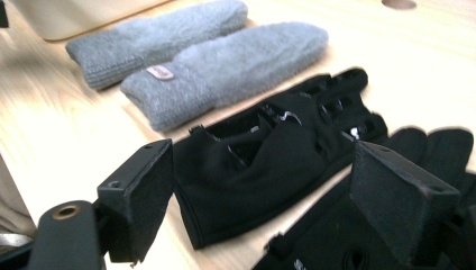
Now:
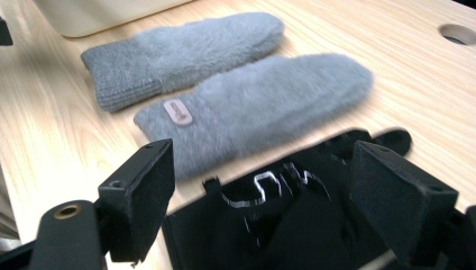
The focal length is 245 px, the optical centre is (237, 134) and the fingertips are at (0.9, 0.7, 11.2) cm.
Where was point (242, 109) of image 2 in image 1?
[217, 64]
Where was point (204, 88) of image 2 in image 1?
[182, 56]
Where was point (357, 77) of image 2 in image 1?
[314, 33]
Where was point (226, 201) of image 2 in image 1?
[211, 138]
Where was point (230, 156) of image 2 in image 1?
[211, 103]
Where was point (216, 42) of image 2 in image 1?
[188, 22]
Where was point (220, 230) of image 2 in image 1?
[207, 155]
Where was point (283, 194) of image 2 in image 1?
[262, 126]
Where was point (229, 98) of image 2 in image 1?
[205, 58]
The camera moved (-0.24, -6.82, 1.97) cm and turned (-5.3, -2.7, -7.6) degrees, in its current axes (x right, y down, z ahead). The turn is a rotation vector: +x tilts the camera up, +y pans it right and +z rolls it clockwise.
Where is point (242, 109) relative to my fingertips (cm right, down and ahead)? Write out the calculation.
Match in image 1: (217, 64)
Lens distortion: small
Without the rotation = (217, 64) rotated by (5.3, 2.7, 7.6) degrees = (239, 38)
Disparity in y = 38 - 109 = -71 px
Pixels from centre = 38 - 134 = -96 px
Depth = (focal length * move down - pixels from centre * move ahead) / disparity = (245 * (-6.82) - (-96) * 1.97) / (-71) = (-1670.9 - (-189.12)) / (-71) = -1481.78 / (-71) = 20.9 cm
Right of the camera = (x - centre x) * depth / focal length = (242 - 237) * 20.9 / 245 = 0.4 cm
Down from the camera = (y - centre y) * depth / focal length = (109 - 134) * 20.9 / 245 = -2.1 cm
Offset = (right, down, depth) - fingertips = (0.4, -2.1, 20.9) - (0.9, 0.7, 11.2) = (-0.5, -2.8, 9.7) cm
Would closing now pinch that exact spot? no
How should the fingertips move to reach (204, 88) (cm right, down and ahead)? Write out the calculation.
Match in image 1: (182, 56)
Lens distortion: small
Without the rotation = (182, 56) rotated by (5.3, 2.7, 7.6) degrees = (205, 25)
Disparity in y = 25 - 88 = -63 px
Pixels from centre = 25 - 134 = -109 px
Depth = (focal length * move down - pixels from centre * move ahead) / disparity = (245 * (-6.82) - (-109) * 1.97) / (-63) = (-1670.9 - (-214.73)) / (-63) = -1456.17 / (-63) = 23.1 cm
Right of the camera = (x - centre x) * depth / focal length = (204 - 237) * 23.1 / 245 = -3.1 cm
Down from the camera = (y - centre y) * depth / focal length = (88 - 134) * 23.1 / 245 = -4.3 cm
Offset = (right, down, depth) - fingertips = (-3.1, -4.3, 23.1) - (0.9, 0.7, 11.2) = (-4.0, -5.0, 11.9) cm
Would closing now pinch that exact spot? no
